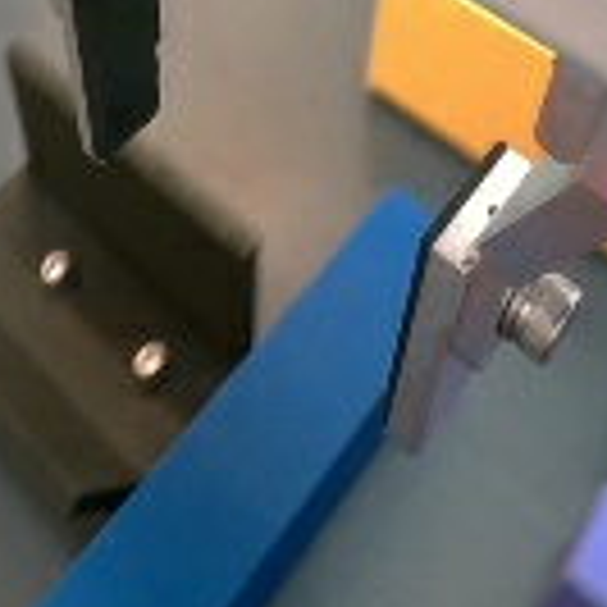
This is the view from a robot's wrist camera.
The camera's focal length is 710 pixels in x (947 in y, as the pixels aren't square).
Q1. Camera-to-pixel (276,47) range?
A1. Looks like 354 millimeters.

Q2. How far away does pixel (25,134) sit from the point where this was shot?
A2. Roughly 280 millimeters.

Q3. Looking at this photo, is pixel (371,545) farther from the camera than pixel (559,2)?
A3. yes

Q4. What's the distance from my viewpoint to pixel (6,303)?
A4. The depth is 259 millimeters.

